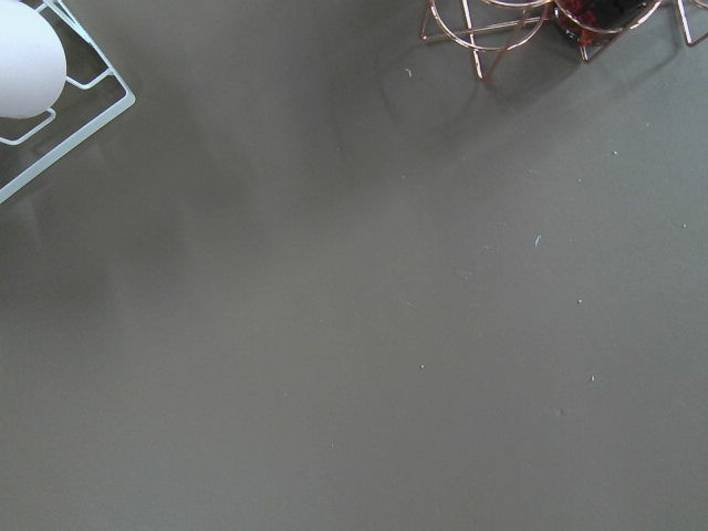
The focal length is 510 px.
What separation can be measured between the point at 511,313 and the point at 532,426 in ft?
0.301

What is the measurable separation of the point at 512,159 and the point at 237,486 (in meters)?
0.345

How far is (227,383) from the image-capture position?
414mm

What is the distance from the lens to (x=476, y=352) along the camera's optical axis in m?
0.415

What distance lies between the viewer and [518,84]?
16.75 inches

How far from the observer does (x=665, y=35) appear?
42.9 centimetres

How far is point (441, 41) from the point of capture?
42.7cm

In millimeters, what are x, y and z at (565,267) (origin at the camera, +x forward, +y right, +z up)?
(419, 172, 1)

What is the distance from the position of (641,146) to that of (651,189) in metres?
0.037

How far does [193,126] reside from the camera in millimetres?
422

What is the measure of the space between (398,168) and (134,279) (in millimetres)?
233

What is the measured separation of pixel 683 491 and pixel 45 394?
1.704 ft

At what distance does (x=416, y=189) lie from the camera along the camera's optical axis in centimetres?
42.1

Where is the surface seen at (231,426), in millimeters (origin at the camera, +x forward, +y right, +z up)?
(413, -98, -127)

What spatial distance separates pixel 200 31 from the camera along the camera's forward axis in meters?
0.425

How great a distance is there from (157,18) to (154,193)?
0.146 meters

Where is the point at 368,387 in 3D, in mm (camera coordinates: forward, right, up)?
(414, 12, -96)

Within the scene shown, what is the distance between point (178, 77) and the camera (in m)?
0.424
